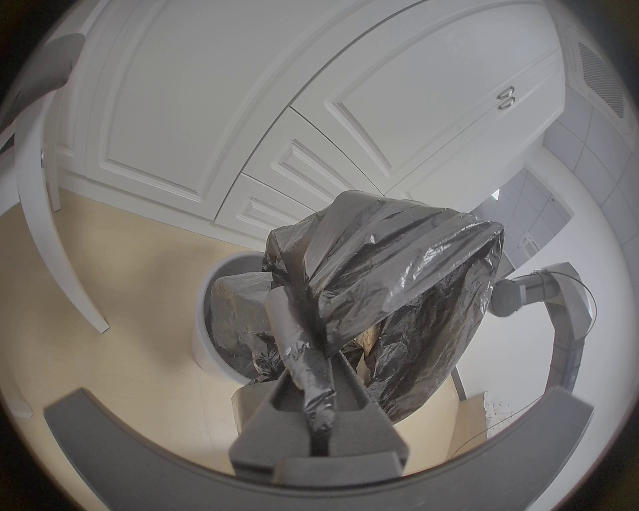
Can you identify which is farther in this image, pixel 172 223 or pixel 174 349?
pixel 172 223

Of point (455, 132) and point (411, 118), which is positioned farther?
point (455, 132)

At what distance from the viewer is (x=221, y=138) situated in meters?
0.28

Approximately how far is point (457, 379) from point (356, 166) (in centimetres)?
253.0

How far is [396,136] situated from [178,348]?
2.406 ft

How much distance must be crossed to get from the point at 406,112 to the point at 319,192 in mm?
316

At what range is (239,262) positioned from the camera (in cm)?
27.3

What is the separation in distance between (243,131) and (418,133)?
0.45 m

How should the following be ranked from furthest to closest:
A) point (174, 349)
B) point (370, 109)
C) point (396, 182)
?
point (396, 182) > point (370, 109) > point (174, 349)

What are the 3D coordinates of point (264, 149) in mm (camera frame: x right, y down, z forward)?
(-121, -235, 333)

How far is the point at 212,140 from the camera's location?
27.9 cm

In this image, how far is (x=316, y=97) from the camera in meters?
0.27

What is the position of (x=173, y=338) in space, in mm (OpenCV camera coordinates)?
(-323, 183, 288)

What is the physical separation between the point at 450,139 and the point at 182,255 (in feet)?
2.88

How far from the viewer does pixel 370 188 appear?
0.50m

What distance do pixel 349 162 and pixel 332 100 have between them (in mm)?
162

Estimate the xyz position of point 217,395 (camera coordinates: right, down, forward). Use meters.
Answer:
(-0.225, 0.310, 0.281)

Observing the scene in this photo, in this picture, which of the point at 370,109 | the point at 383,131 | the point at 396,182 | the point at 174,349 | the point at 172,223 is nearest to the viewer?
the point at 174,349

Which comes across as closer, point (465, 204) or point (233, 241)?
point (233, 241)

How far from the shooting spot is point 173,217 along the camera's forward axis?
0.40 metres

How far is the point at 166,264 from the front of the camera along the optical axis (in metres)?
0.36

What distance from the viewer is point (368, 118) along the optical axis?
1.068 feet

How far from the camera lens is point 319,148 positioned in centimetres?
36.3
